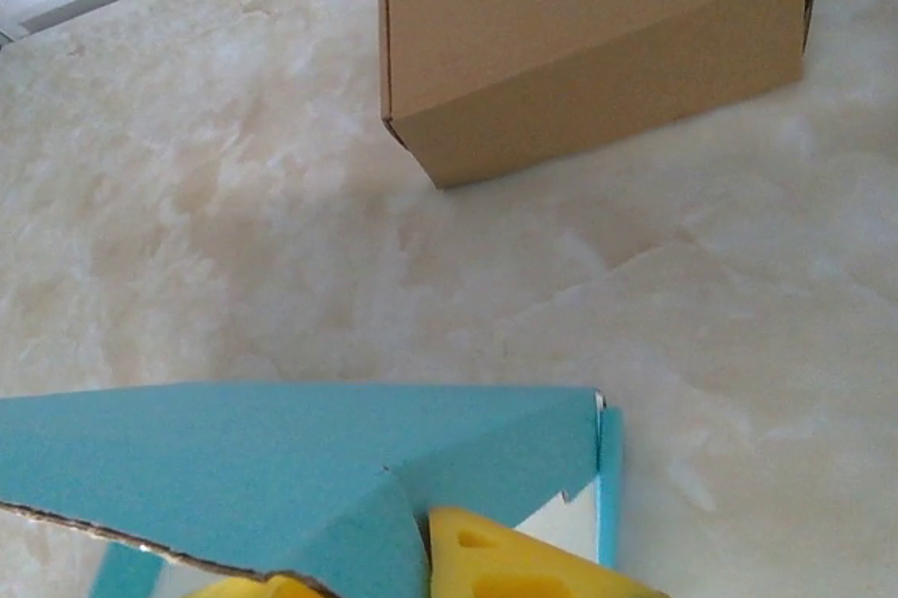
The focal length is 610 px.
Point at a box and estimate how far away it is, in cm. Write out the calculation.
Location: (536, 47)
Endpoints: (381, 59), (802, 59)
Span in pixels = 802 - 381 = 421 px
True span: about 15.7 cm
Distance = focal length * true span / span in pixels = 610 * 15.7 / 421 = 22.7 cm
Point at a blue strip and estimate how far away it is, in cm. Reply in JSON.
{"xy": [129, 572], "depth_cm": 28.8}
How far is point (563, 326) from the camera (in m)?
0.235
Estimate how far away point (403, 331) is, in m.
0.268
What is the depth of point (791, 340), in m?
0.197
